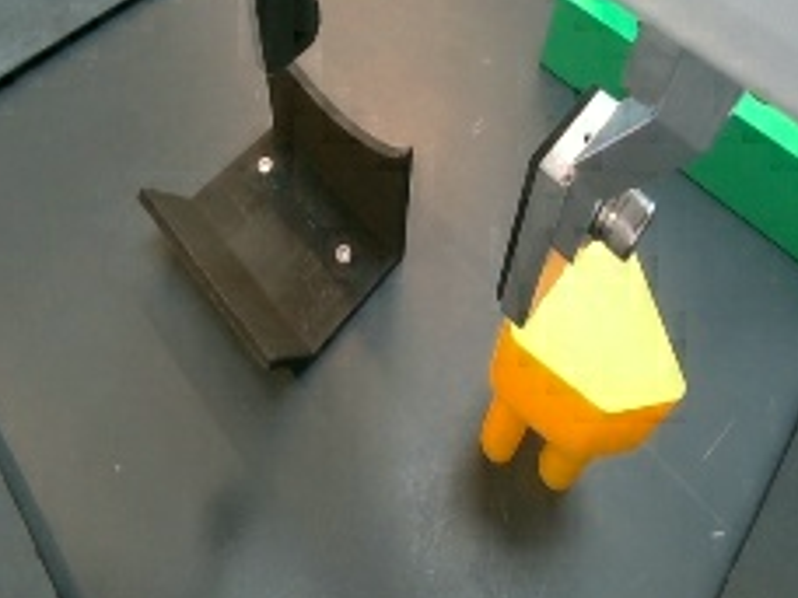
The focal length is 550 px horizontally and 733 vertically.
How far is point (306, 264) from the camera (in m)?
0.334
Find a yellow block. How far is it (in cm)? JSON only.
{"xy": [593, 368], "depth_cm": 20.3}
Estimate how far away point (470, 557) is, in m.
0.269
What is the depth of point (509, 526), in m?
0.275
